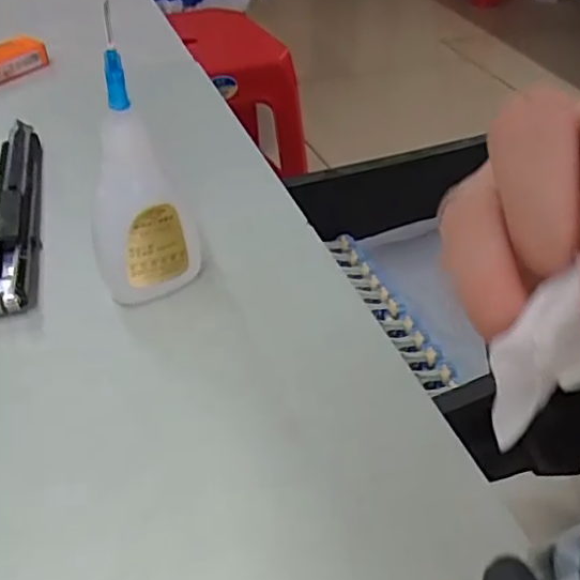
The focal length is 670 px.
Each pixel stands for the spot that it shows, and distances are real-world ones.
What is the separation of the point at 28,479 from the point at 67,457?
11 mm

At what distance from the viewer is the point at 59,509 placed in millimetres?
182

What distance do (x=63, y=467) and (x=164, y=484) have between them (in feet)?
0.096

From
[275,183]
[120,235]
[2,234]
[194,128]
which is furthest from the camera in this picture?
[194,128]

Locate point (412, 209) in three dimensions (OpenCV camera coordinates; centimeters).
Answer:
(17.5, -11.5, 93.6)

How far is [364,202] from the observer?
89.5 cm

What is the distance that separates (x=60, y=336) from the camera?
0.233 m

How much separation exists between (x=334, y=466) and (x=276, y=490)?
1.8 cm

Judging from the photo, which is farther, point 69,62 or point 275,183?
point 69,62

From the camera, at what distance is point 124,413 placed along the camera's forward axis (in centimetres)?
20.3

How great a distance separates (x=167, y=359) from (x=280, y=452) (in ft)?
0.171

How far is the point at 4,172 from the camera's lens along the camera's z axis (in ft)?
0.992

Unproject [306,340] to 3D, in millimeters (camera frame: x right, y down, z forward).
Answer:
(6, 18, 233)

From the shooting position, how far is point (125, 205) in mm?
226

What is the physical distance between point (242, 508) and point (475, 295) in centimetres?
8.8

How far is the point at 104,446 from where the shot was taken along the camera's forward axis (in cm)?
19.6

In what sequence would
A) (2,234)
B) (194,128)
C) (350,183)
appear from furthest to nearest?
(350,183) → (194,128) → (2,234)

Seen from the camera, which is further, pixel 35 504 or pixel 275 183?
pixel 275 183

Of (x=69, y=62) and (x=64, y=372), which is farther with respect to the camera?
(x=69, y=62)

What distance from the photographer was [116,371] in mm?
217

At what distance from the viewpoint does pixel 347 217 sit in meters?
0.901

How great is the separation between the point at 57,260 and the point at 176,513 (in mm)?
124

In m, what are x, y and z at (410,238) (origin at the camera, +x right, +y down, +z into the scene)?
(0.172, -0.074, 0.940)
